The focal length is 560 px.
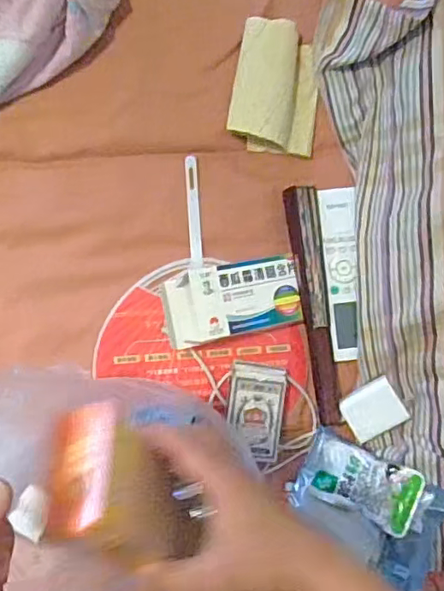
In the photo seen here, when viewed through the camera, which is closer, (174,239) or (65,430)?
(65,430)

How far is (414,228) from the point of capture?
22.76 inches

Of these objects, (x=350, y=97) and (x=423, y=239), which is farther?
(x=350, y=97)

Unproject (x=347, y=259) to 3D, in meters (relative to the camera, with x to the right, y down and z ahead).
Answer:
(0.142, -0.041, 0.623)

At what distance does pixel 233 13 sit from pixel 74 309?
38.8cm

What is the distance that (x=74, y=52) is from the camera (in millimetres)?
619

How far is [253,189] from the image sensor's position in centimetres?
64.5

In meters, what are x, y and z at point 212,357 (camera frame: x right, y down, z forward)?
(-0.010, 0.068, 0.619)

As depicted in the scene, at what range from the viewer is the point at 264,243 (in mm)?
634

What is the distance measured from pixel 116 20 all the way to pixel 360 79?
0.945 feet

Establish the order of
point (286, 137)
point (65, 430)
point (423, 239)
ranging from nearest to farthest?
point (65, 430), point (423, 239), point (286, 137)

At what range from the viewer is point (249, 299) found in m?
0.598

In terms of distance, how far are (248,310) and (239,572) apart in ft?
0.979

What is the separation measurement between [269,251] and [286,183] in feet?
0.273

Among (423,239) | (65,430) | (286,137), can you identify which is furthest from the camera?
(286,137)

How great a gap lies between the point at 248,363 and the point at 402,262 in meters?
0.198

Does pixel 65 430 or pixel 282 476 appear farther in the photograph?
pixel 282 476

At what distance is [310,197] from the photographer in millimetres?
624

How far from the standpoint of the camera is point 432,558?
590 millimetres

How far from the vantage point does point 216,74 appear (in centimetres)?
64.2

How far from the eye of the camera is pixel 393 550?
0.577m

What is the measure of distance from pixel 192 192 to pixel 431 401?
1.138ft

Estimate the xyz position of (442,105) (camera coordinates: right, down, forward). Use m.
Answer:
(0.232, -0.200, 0.576)
